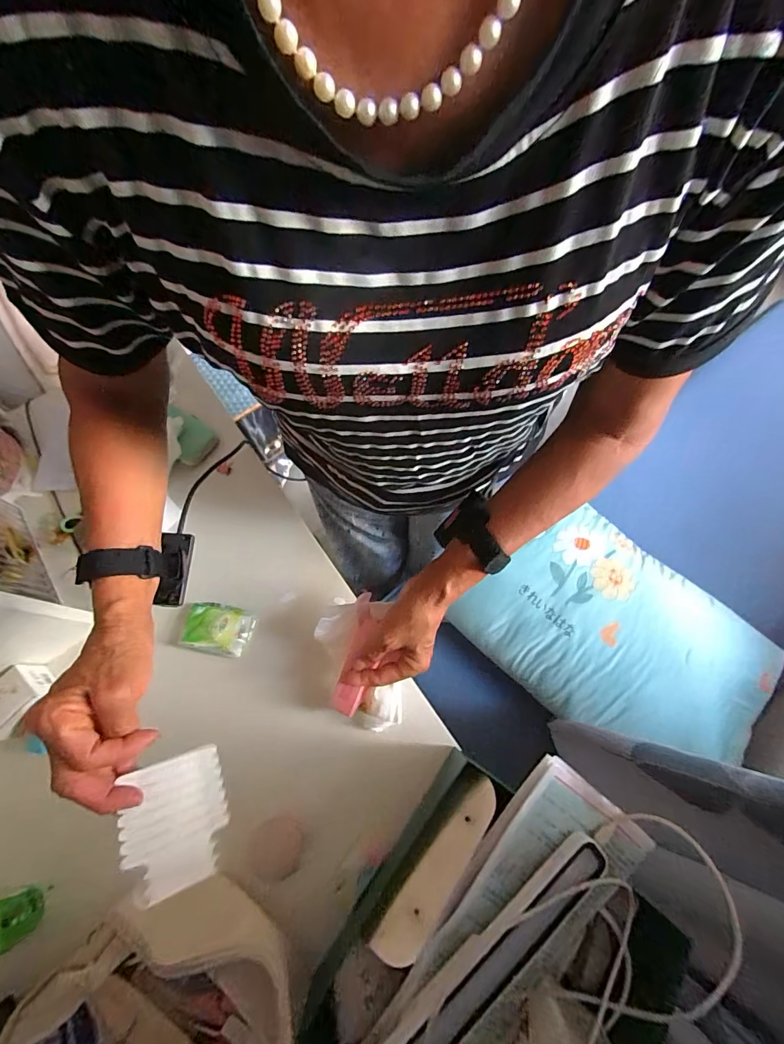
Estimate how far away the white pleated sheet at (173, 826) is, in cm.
29.7
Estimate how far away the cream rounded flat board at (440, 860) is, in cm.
38.5
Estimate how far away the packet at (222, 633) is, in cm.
50.6
